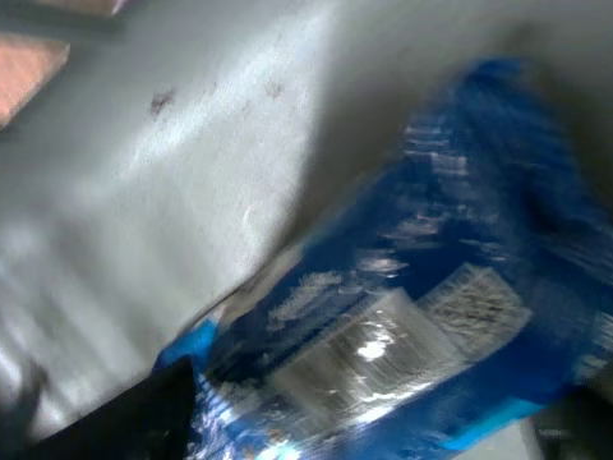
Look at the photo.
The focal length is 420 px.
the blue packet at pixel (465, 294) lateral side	right
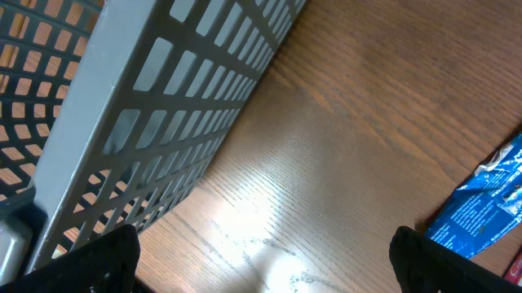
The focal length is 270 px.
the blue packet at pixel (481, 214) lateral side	right
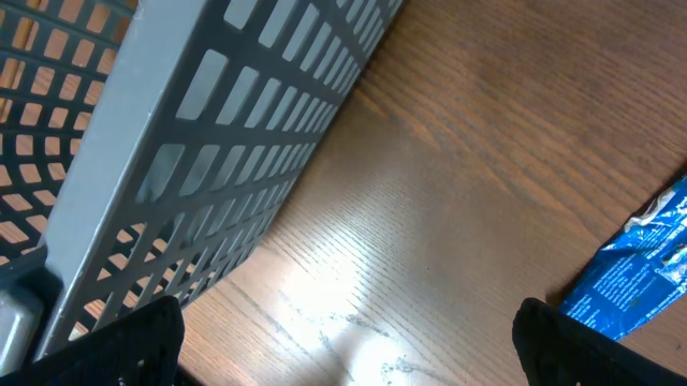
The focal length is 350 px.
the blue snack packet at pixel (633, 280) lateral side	right
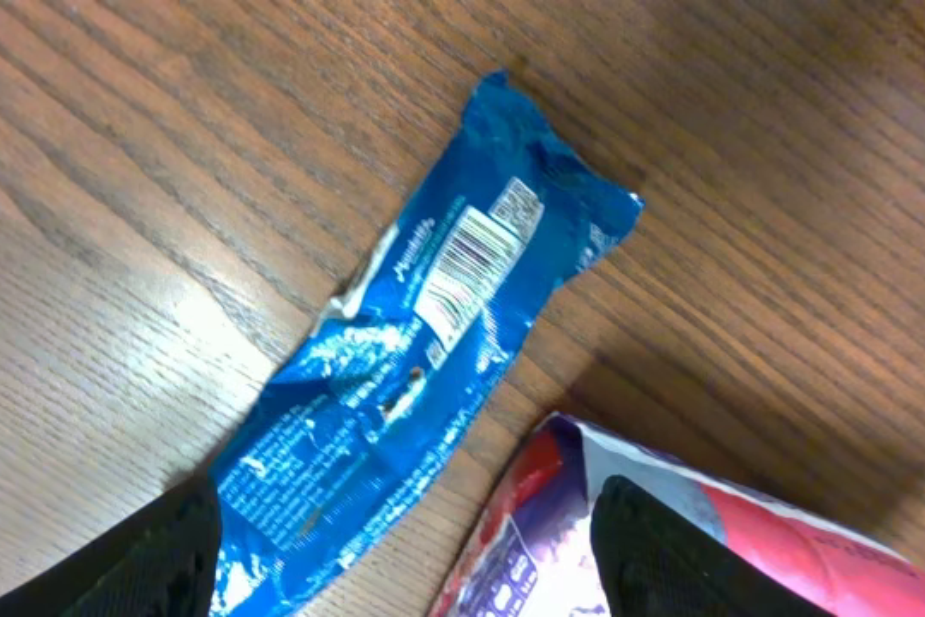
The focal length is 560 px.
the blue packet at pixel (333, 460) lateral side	left
